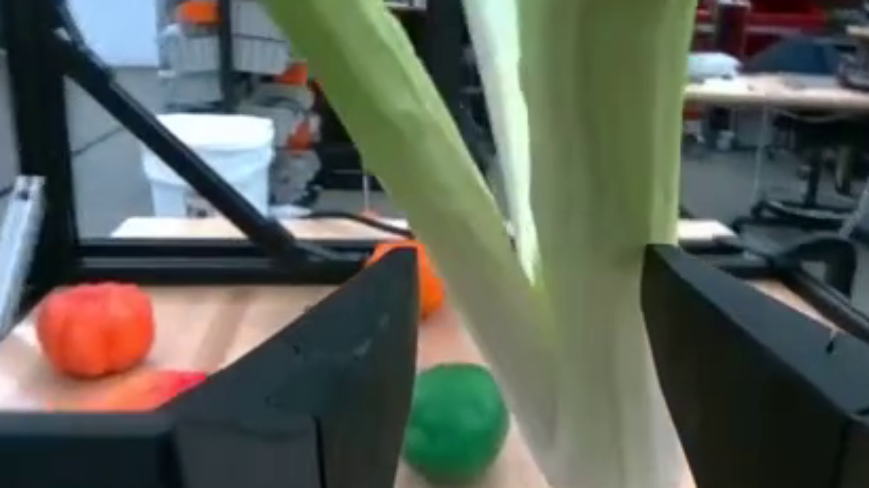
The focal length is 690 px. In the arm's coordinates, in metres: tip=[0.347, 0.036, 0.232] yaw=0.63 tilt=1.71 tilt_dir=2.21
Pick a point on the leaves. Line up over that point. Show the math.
Leaves: pixel (566, 66)
Going straight down, the gripper lands at: (528, 270)
Gap right in the picture ≈ 0.004 m
Gap up in the picture ≈ 0.006 m
Picture right, in the arm's axes = (cos(yaw), sin(yaw)) = (cos(0.63), sin(0.63)) = (0.808, 0.589)
Picture up, in the arm's axes = (-sin(yaw), cos(yaw)) = (-0.589, 0.808)
Move = gap right × picture right + gap up × picture up = 0.004 × (0.808, 0.589) + 0.006 × (-0.589, 0.808) = (0.000, 0.007) m
Target = tip + move = (0.347, 0.036) + (0.000, 0.007) = (0.347, 0.043) m
Length of the move = √(0.000² + 0.007²) = 0.007 m
Already lined up (within 0.02 m)? 0.007 < 0.02, so yes
